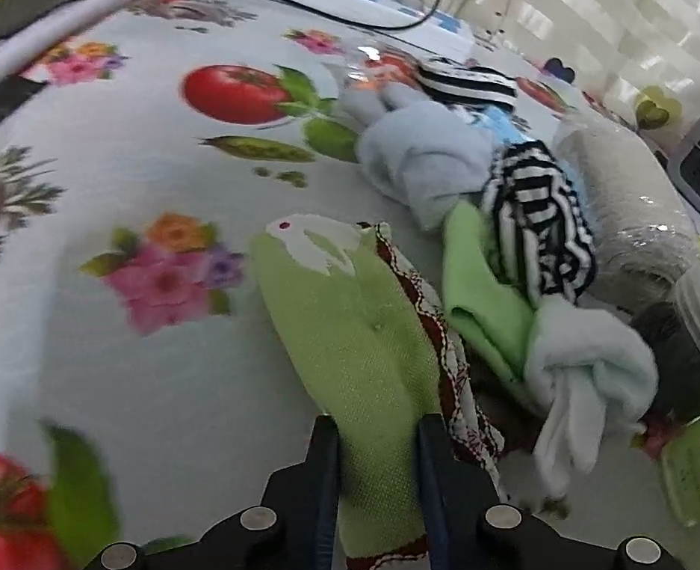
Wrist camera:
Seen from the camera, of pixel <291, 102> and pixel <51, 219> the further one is pixel <291, 102>.
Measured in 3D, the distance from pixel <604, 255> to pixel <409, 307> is 13.6 centimeters.
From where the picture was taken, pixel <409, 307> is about 13.9 centimeters away.
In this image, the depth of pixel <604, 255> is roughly 21.1 centimeters.
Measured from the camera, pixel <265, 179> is 20.6 centimeters away.
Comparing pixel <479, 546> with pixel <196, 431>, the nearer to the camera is pixel <479, 546>.
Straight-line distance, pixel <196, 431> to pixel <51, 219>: 10.5 centimeters.
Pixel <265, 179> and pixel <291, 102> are 7.5 centimeters apart.
